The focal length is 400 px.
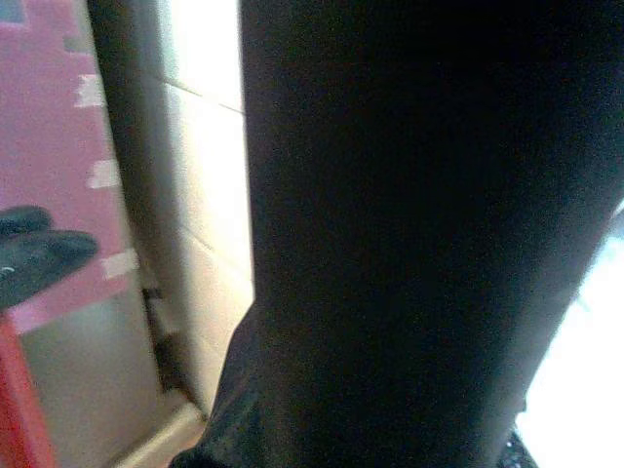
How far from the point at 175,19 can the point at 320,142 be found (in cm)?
51.9

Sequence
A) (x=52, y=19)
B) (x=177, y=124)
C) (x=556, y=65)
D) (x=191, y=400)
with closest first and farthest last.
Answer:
1. (x=556, y=65)
2. (x=52, y=19)
3. (x=177, y=124)
4. (x=191, y=400)

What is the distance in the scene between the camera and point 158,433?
75.6 cm

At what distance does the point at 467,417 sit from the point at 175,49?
0.542 meters

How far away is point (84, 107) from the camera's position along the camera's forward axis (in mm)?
439

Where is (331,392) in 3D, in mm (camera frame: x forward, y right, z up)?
(61, 3, -25)

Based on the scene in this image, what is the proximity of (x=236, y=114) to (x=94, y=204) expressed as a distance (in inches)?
8.15

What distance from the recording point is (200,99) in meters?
0.494

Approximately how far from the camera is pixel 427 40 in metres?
0.046

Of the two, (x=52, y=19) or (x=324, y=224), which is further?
(x=52, y=19)

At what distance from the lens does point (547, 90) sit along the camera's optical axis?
4.6 centimetres

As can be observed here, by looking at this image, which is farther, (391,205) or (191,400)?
(191,400)

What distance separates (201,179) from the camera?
1.809 ft

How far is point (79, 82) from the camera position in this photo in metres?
0.427

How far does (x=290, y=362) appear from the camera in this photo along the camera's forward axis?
0.061 metres

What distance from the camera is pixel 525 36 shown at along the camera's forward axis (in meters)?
0.044

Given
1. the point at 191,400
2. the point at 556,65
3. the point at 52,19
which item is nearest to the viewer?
the point at 556,65

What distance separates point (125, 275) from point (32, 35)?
0.985 feet

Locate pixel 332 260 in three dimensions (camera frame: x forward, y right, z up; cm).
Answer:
(5.6, 0.3, -0.4)

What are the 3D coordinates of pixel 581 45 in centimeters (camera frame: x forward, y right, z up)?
(4.4, 3.0, 2.0)

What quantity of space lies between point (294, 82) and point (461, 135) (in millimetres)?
22

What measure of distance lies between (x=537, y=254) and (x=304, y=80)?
0.125 ft

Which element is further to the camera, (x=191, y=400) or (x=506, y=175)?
(x=191, y=400)
